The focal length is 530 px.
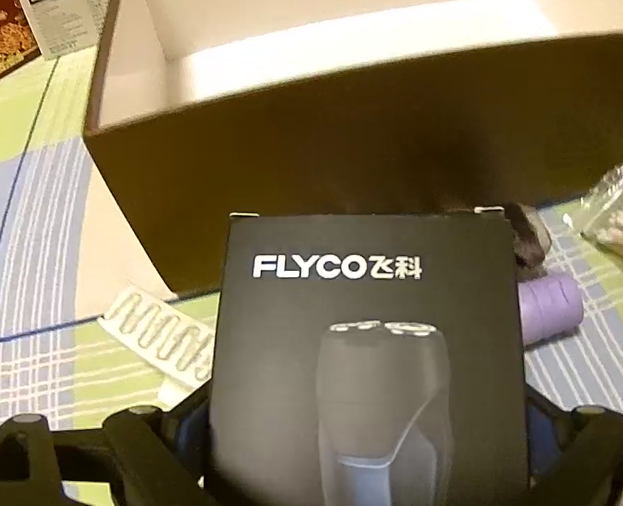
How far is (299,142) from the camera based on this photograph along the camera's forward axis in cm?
22.4

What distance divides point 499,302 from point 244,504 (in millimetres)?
72

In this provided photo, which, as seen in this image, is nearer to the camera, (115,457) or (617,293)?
(115,457)

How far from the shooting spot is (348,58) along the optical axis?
406 millimetres

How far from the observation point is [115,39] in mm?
267

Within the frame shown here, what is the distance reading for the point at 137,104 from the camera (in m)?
0.290

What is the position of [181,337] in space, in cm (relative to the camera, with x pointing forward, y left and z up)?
(23.1, 5.8, -3.7)

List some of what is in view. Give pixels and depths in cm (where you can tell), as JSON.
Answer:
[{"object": "black FLYCO shaver box", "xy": [369, 365]}, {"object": "open brown storage box", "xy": [380, 137], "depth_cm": 23.2}]

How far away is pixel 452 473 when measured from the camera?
0.099 metres

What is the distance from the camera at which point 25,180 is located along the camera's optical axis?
375 mm

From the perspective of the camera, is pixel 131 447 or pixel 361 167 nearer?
pixel 131 447

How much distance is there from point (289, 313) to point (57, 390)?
213mm

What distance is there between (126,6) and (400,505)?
12.97 inches

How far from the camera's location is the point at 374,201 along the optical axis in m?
0.267

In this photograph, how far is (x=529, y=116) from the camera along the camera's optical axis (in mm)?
239

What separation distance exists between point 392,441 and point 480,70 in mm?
169

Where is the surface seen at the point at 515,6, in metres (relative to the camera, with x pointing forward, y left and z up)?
(0.437, -0.187, 0.234)

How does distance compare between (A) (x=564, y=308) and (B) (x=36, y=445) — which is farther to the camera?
(A) (x=564, y=308)
